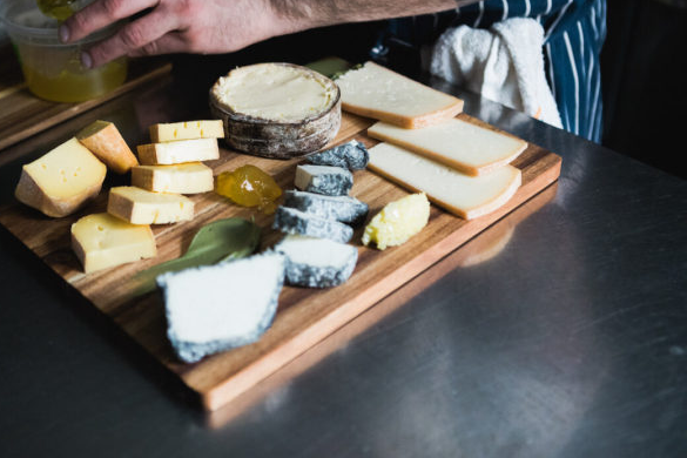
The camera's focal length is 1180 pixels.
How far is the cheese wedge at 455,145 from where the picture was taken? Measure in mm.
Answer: 939 millimeters
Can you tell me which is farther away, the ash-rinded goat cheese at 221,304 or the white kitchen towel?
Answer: The white kitchen towel
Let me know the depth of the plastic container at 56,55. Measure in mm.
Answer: 1020 millimeters
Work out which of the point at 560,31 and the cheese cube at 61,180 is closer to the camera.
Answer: The cheese cube at 61,180
